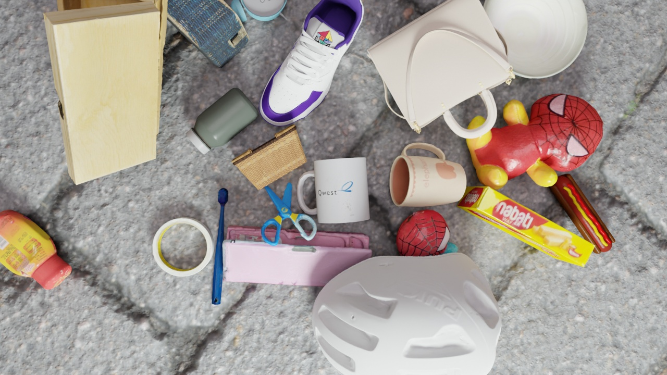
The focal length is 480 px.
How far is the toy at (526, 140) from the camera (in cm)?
77.4
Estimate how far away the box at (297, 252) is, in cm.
75.4
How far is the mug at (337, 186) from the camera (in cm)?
76.3
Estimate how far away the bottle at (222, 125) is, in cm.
74.9
